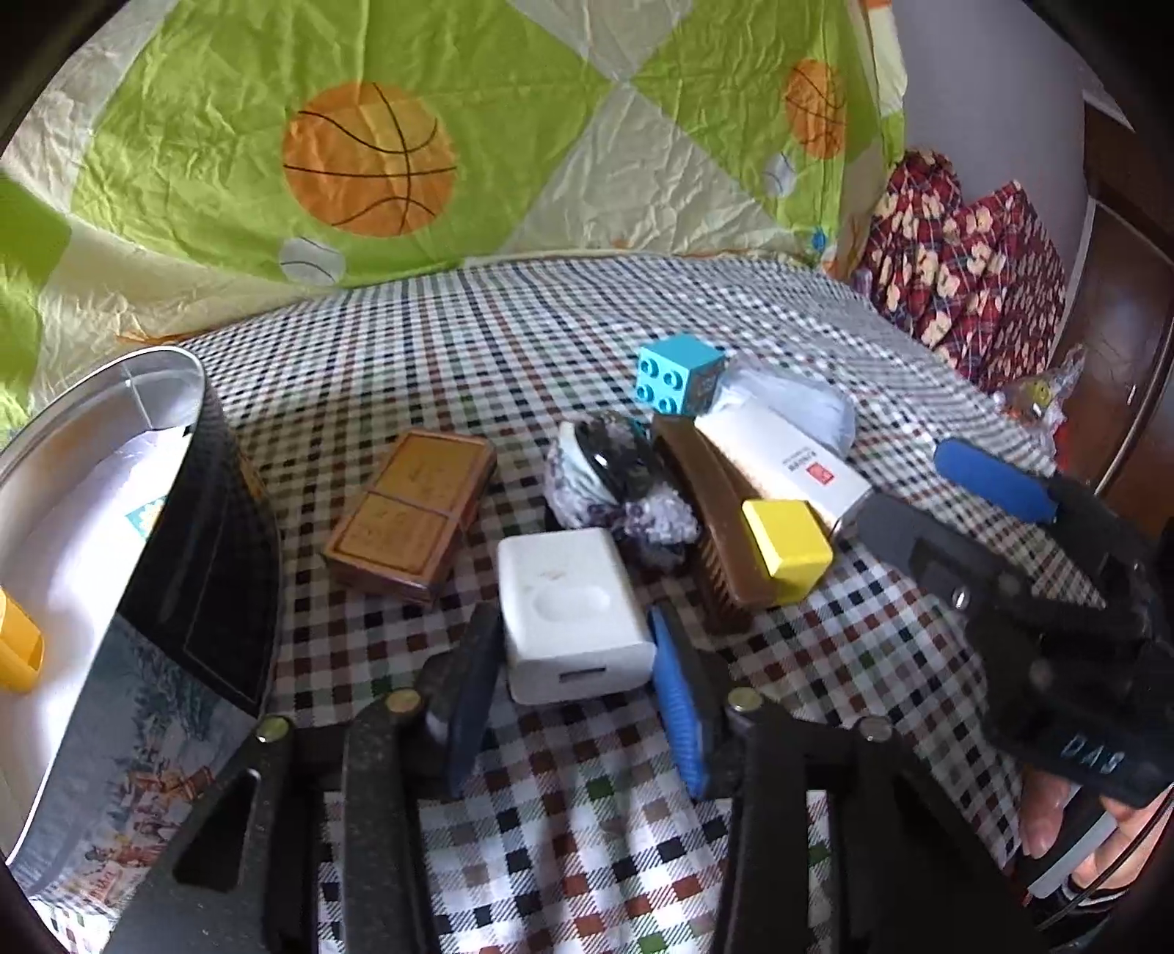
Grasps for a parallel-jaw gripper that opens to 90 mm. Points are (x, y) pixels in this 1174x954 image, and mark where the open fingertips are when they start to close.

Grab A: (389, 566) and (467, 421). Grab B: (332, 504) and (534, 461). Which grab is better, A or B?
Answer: B

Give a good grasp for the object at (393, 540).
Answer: [[369, 471], [514, 511]]

